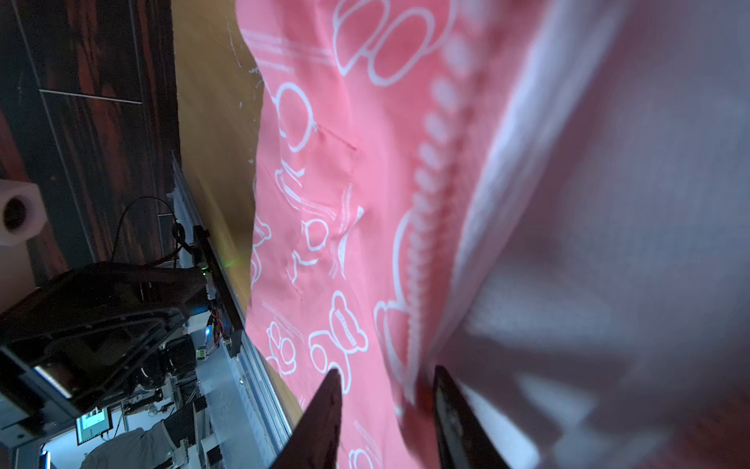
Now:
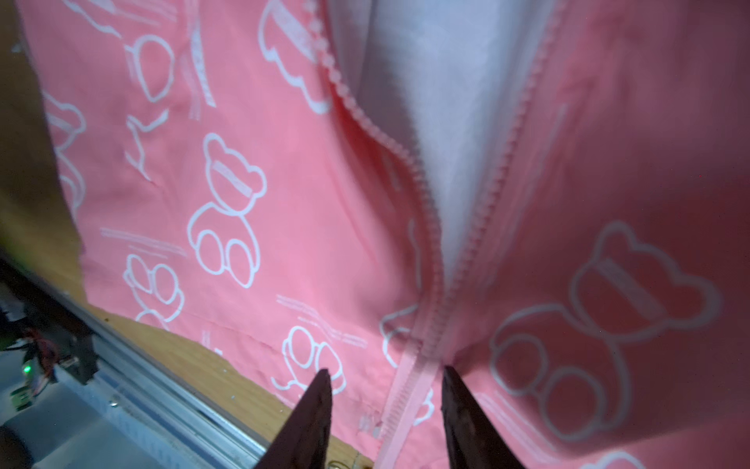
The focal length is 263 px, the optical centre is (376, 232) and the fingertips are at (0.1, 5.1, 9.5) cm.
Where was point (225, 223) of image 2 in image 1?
[333, 349]
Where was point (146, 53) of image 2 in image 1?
[313, 225]
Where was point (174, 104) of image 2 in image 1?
[321, 258]
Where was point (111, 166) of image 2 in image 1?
[277, 265]
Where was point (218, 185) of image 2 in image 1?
[335, 325]
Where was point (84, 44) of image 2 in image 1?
[281, 201]
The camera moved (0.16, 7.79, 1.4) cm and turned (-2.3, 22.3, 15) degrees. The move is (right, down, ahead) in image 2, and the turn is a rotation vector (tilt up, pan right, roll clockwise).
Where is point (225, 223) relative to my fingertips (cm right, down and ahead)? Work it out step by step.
In image 1: (333, 349)
Lens distortion: small
Corrected for the turn = (333, 349) rotated by (2.3, -22.3, -15) degrees = (255, 373)
Parallax in y = 373 - 223 = 150 px
Pixels from centre = 373 - 232 = 141 px
Depth = (focal length * move down - pixels from centre * move ahead) / parallax = (263 * 7.79 - 141 * 1.4) / 150 = (2048.77 - 197.4) / 150 = 1851.37 / 150 = 12.3 cm
Right of the camera = (x - centre x) * depth / focal length = (225 - 376) * 12.3 / 263 = -7.1 cm
Down from the camera = (y - centre y) * depth / focal length = (223 - 232) * 12.3 / 263 = -0.4 cm
From the fingertips = (right, down, depth) - fingertips = (-7.1, -0.4, 12.3) - (0.1, 5.1, 9.5) = (-7.2, -5.5, 2.8) cm
Would the fingertips close on that exact spot? no
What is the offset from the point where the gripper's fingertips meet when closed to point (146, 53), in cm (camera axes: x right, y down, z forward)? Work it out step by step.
In image 1: (313, 225)
Lens distortion: small
Corrected for the turn = (313, 225) rotated by (2.3, -22.3, -15) degrees = (187, 247)
Parallax in y = 247 - 53 = 194 px
Pixels from centre = 247 - 232 = 15 px
Depth = (focal length * move down - pixels from centre * move ahead) / parallax = (263 * 7.79 - 15 * 1.4) / 194 = (2048.77 - 21) / 194 = 2027.77 / 194 = 10.5 cm
Right of the camera ≈ -9.2 cm
Down from the camera ≈ -6.7 cm
From the fingertips = (right, down, depth) - fingertips = (-9.2, -6.7, 10.5) - (0.1, 5.1, 9.5) = (-9.3, -11.8, 1.0) cm
Would the fingertips close on that exact spot? no
